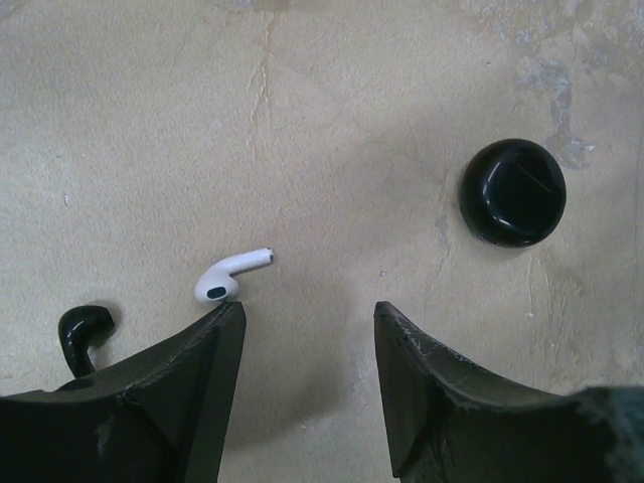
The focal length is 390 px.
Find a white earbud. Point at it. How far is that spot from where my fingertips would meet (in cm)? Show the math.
Where the fingertips would meet: pixel (305, 310), depth ≈ 14.8 cm
White earbud: pixel (215, 287), depth ≈ 15.0 cm
Forward = object depth − fingertip depth = 15.0 − 14.8 = 0.2 cm
Right of the fingertips ≈ -3.5 cm
Down from the fingertips ≈ -0.9 cm
Straight-line distance = √(forward² + right² + down²) = √(0.2² + (-3.5)² + (-0.9)²) = 3.6 cm
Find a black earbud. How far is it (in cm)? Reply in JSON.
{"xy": [86, 326], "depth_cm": 13.0}
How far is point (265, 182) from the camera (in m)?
0.16
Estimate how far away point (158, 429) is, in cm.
7.3
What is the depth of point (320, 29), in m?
0.17
